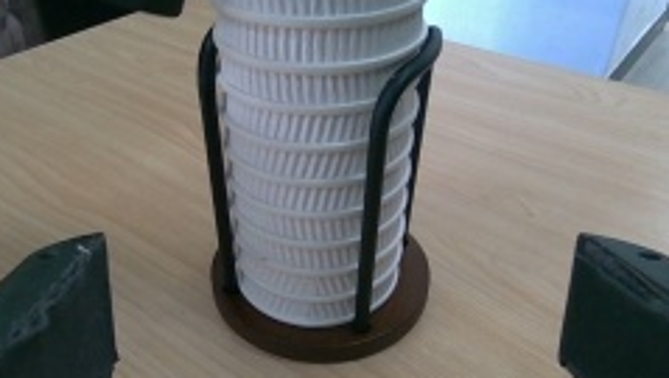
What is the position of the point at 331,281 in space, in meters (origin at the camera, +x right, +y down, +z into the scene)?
(-0.002, 0.039, 0.251)

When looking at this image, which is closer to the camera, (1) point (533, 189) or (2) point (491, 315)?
(2) point (491, 315)

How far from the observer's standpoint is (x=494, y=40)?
1886mm

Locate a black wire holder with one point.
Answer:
[373,203]

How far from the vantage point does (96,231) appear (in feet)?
1.103

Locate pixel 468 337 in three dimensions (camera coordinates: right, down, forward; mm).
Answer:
(61, 68, 279)

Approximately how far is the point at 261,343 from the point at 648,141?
0.309 meters

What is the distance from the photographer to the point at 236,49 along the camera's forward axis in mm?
208

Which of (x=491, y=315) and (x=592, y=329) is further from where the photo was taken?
(x=491, y=315)

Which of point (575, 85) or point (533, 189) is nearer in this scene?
point (533, 189)

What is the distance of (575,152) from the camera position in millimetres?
417

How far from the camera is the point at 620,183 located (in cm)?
38.6

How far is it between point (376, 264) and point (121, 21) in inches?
18.62

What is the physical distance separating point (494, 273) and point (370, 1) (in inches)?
6.79

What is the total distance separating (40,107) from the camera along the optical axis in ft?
1.512

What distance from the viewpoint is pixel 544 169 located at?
399 mm

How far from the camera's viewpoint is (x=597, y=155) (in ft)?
1.353

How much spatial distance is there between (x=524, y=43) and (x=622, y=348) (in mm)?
1883
